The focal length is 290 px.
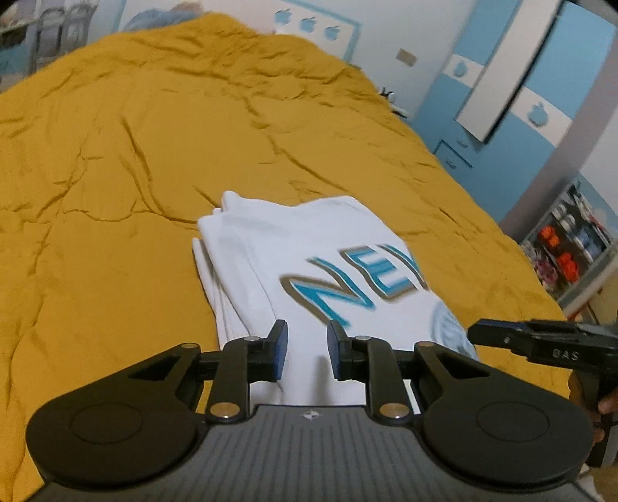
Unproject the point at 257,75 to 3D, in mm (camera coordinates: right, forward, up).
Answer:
(-204, 941, 698)

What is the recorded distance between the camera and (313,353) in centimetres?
18.7

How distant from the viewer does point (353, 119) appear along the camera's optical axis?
0.850m

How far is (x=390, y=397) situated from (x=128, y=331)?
0.606 feet

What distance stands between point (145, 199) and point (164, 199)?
0.97 inches

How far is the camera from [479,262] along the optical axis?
0.456 meters

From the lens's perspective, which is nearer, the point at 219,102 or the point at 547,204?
the point at 219,102

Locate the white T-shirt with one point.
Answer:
(294, 263)

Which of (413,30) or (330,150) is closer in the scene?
(330,150)

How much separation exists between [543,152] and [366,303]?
1.621 meters

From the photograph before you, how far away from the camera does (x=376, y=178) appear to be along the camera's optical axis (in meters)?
0.553

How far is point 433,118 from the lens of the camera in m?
1.915

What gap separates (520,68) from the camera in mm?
1108

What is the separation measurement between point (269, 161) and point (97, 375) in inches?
15.86

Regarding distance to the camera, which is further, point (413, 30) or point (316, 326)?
point (413, 30)

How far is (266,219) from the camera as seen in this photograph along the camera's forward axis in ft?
0.988

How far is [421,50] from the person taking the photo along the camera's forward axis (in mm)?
1644

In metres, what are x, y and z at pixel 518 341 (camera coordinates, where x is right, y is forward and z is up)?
(0.151, 0.161, -0.061)
